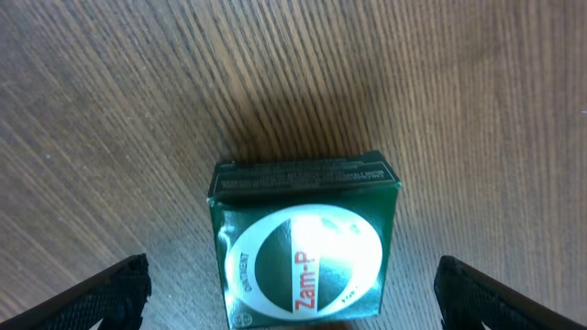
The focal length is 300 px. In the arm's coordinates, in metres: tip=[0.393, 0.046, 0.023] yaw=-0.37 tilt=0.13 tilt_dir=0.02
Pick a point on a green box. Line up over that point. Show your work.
Green box: pixel (303, 212)
Going straight down, the gripper lands at: (288, 253)
Offset right in the picture ~ 0.004 m
Offset up in the picture ~ 0.017 m
Picture right, in the arm's axes = (cos(yaw), sin(yaw)) = (cos(-0.37), sin(-0.37)) = (0.932, -0.362)
Picture up, in the arm's axes = (-sin(yaw), cos(yaw)) = (0.362, 0.932)
Move = offset right * picture right + offset up * picture up = 0.004 * (0.932, -0.362) + 0.017 * (0.362, 0.932) = (0.010, 0.014) m
New position = tip + move = (0.393, 0.046) + (0.010, 0.014) = (0.403, 0.060) m
Distance to move = sqrt(0.010**2 + 0.014**2) = 0.017 m
Lined up already (within 0.02 m)? 0.017 < 0.02, so yes
